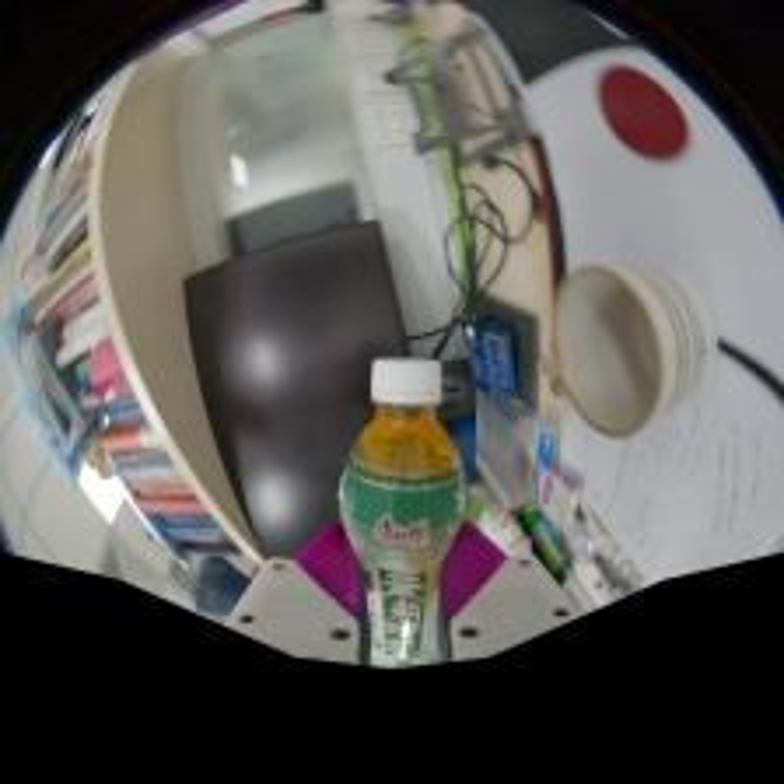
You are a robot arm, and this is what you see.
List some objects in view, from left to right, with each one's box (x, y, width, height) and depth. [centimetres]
- book: [126, 480, 66, 17]; 41.6 cm
- book: [133, 494, 77, 20]; 42.7 cm
- black monitor: [186, 224, 224, 332]; 40.3 cm
- blue packet: [462, 315, 60, 84]; 40.0 cm
- green marker: [522, 504, 48, 80]; 37.4 cm

